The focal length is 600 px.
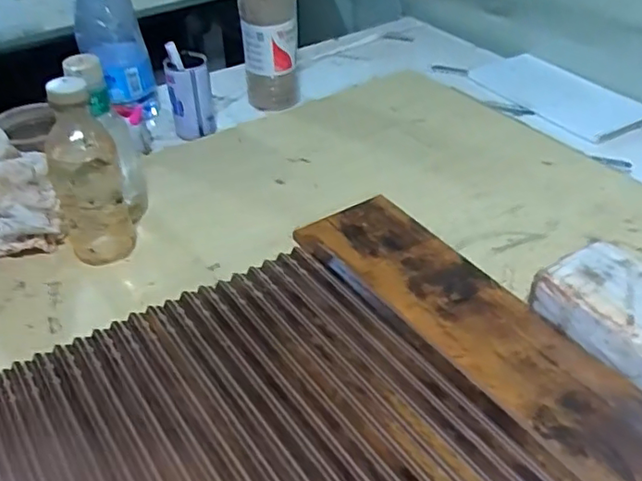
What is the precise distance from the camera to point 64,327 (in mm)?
633

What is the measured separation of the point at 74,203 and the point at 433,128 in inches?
20.92

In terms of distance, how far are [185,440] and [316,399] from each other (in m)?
0.111

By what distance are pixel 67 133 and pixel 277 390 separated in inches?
13.95

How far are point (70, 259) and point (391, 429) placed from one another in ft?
1.456

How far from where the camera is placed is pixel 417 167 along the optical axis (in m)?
0.837

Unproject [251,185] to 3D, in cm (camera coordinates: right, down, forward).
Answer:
(-9.7, -7.7, 83.8)

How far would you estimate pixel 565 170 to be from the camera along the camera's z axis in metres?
0.872

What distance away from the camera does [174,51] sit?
2.967ft

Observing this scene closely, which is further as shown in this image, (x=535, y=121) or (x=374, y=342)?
(x=535, y=121)

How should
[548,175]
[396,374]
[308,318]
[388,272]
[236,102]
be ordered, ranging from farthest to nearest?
[236,102], [548,175], [388,272], [308,318], [396,374]

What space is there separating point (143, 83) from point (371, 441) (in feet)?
2.446

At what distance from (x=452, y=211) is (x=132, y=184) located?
0.412 metres

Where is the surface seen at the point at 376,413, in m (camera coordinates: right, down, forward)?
(0.045, 0.142, 0.495)

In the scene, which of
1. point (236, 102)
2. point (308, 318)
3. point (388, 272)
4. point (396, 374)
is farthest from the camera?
point (236, 102)

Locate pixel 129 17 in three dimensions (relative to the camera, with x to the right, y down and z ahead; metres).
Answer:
(-0.324, -0.379, 1.020)

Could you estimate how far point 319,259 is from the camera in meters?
0.657

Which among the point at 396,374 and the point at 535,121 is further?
the point at 535,121

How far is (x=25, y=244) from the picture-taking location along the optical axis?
711 millimetres

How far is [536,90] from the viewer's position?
101.9 cm

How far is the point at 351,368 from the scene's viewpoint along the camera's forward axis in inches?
20.68

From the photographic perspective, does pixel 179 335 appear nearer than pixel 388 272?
Yes

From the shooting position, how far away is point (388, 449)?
18.48 inches
